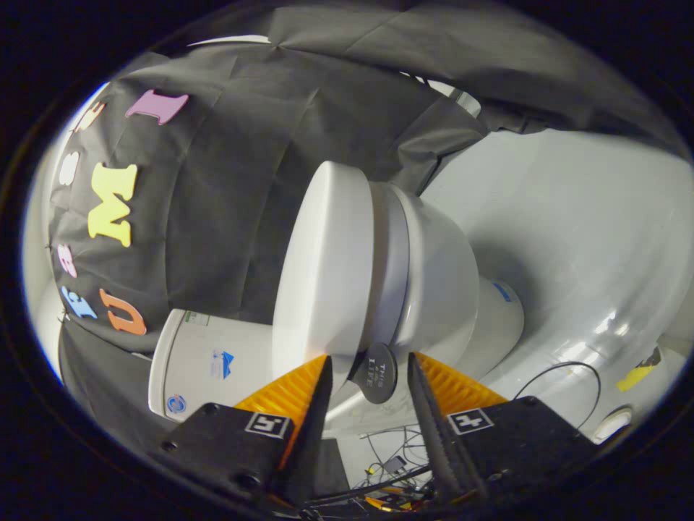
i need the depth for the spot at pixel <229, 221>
90.8cm.
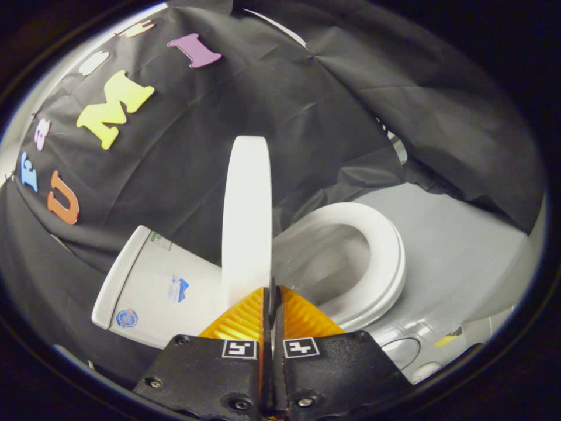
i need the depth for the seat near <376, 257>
30.9cm.
